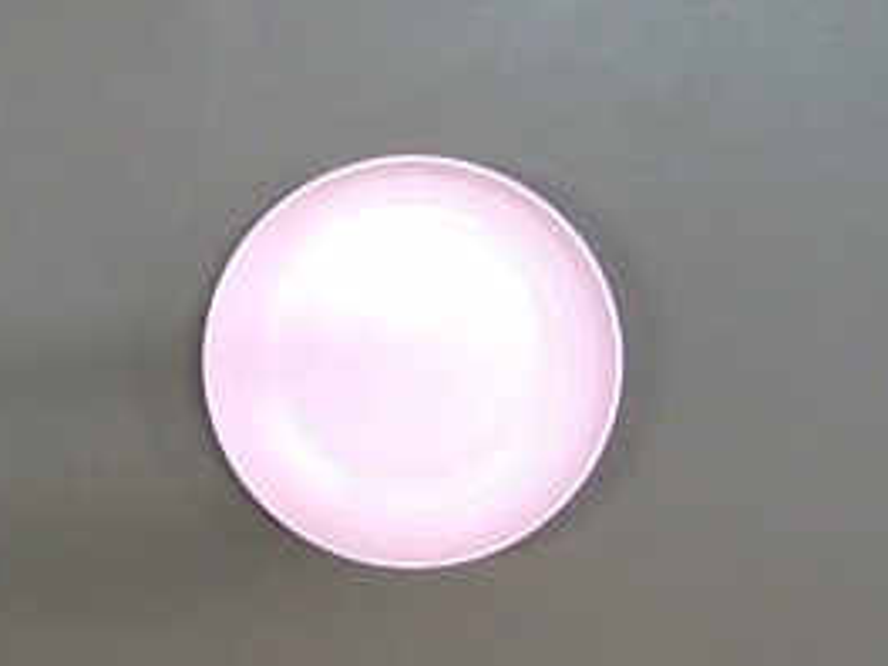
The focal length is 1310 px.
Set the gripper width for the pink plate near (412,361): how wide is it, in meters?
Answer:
0.198 meters
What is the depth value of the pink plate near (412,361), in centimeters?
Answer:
62.6 centimeters
